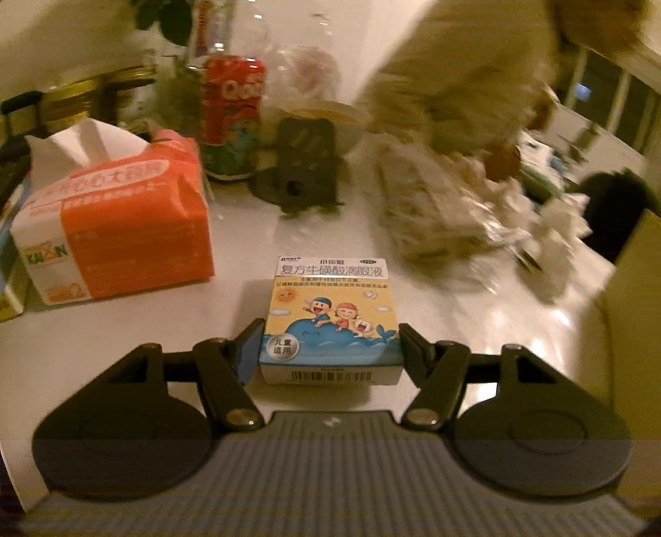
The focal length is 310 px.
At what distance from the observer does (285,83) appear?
350 millimetres

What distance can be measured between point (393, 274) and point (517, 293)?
0.378 feet

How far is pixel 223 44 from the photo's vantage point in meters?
0.256

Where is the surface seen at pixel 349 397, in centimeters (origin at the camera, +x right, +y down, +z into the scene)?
(0.8, 6.9, 13.9)

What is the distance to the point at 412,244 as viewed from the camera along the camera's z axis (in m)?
0.226

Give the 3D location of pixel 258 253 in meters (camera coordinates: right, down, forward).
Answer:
(-0.052, -0.002, 0.211)

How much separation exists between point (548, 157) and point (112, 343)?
3.131 meters

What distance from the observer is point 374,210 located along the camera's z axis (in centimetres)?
28.4

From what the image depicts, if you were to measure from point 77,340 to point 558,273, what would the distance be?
1.190 feet

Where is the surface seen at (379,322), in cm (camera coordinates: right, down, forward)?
(2.1, 2.9, 13.1)

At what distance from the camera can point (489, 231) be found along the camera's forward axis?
0.700 feet

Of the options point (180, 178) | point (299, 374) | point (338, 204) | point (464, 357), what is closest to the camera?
point (464, 357)

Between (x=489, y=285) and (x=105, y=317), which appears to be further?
(x=489, y=285)

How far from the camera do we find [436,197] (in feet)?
0.788

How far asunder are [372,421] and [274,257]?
0.161m

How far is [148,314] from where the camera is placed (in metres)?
0.149

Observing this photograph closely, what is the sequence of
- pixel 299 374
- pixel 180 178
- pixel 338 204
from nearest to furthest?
pixel 299 374, pixel 180 178, pixel 338 204

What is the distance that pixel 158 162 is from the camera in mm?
144

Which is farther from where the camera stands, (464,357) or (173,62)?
(173,62)

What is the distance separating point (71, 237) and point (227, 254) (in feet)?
0.357

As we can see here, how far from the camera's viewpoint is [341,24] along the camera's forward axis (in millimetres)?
625

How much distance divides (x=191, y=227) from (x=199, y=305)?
45 millimetres

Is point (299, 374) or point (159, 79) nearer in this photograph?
point (299, 374)
